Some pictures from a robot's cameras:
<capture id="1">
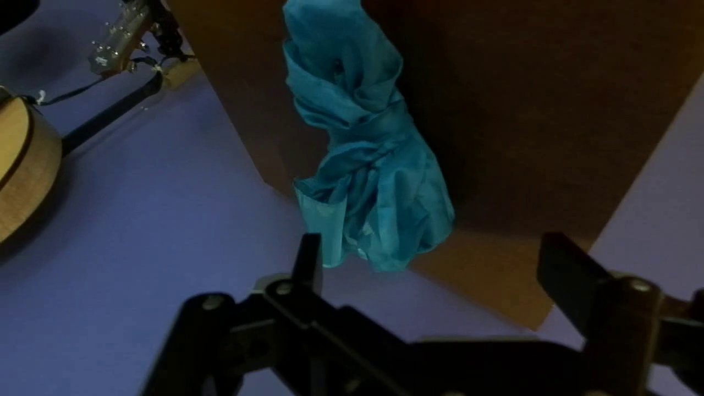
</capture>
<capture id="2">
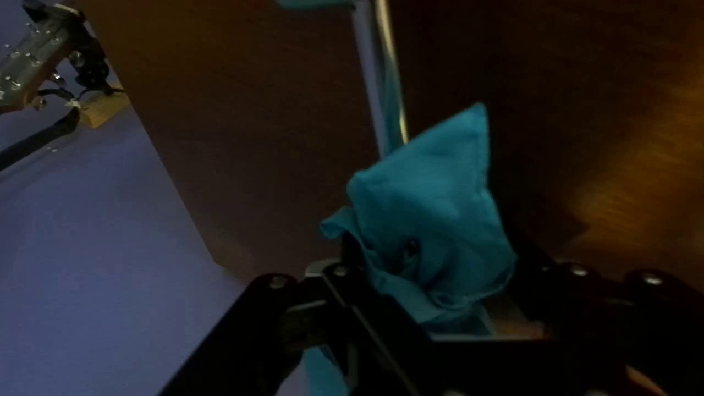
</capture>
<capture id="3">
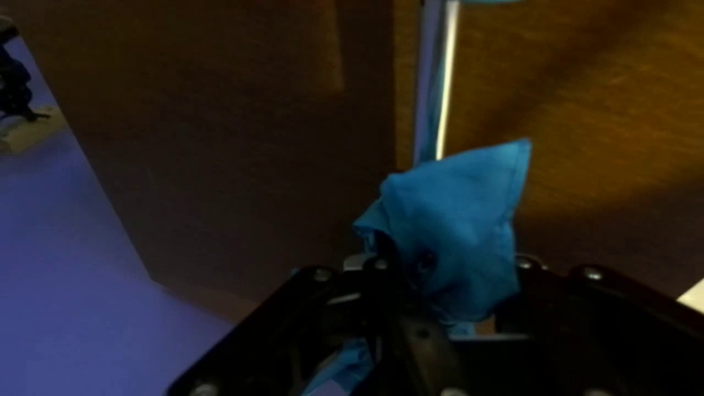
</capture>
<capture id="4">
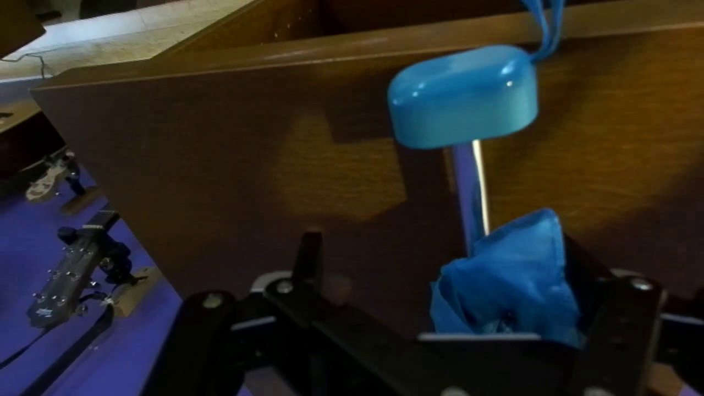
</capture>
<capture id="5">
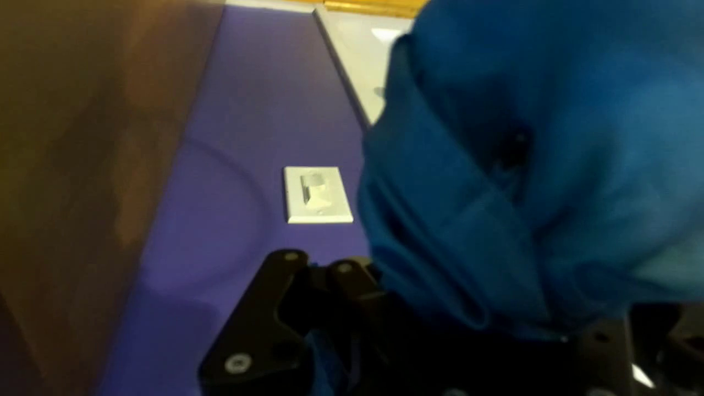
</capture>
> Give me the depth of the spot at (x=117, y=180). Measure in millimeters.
332mm
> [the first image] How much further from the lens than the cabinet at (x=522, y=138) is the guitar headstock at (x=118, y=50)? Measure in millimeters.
417mm
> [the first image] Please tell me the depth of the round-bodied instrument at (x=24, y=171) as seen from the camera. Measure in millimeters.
527mm
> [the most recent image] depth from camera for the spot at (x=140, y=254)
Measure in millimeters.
403mm
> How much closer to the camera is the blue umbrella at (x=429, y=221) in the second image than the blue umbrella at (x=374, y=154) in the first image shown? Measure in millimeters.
102mm
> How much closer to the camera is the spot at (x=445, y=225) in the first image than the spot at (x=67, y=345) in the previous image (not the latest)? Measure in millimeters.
354mm
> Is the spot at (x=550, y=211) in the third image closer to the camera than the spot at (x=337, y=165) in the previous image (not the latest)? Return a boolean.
true
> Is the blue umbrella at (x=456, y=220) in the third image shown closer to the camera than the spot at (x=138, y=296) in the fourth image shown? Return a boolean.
true
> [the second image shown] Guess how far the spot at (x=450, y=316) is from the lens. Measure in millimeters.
137mm
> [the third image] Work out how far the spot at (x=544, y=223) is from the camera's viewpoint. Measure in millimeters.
169mm
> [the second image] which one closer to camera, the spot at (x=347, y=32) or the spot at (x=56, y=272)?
the spot at (x=347, y=32)
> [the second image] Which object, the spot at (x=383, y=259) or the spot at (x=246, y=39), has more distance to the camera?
the spot at (x=246, y=39)
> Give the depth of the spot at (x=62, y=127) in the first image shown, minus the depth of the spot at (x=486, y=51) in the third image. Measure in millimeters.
564mm
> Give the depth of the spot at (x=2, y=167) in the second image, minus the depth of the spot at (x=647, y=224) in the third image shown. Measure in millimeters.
362mm
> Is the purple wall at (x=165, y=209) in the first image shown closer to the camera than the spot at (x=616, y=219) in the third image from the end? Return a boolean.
false
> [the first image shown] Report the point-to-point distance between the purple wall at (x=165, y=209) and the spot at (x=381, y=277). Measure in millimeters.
323mm
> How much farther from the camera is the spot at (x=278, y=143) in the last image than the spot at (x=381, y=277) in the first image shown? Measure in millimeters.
215mm
